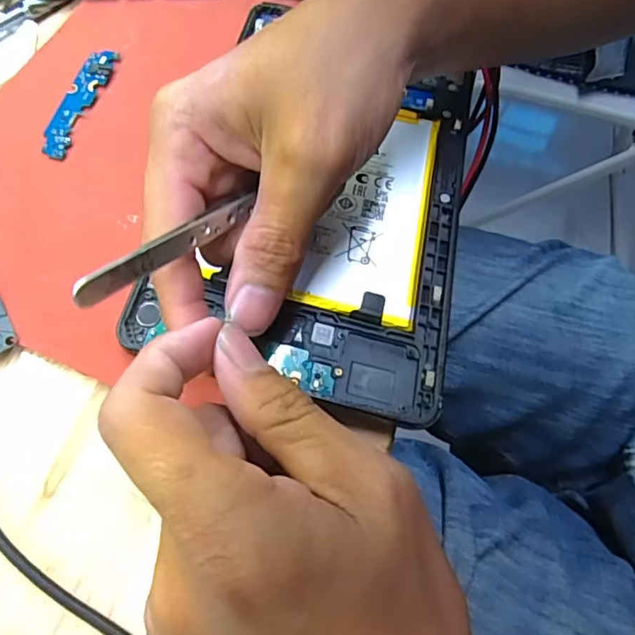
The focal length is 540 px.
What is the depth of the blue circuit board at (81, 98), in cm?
26.9
